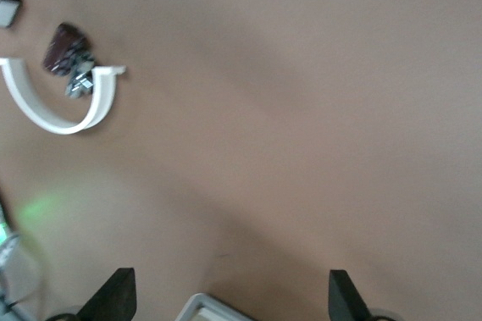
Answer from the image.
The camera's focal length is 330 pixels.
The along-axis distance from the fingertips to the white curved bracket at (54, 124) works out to 29.0cm.
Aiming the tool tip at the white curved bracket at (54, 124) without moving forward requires 26.1cm to the left and 9.1cm up.
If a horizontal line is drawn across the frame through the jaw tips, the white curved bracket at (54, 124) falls above it.
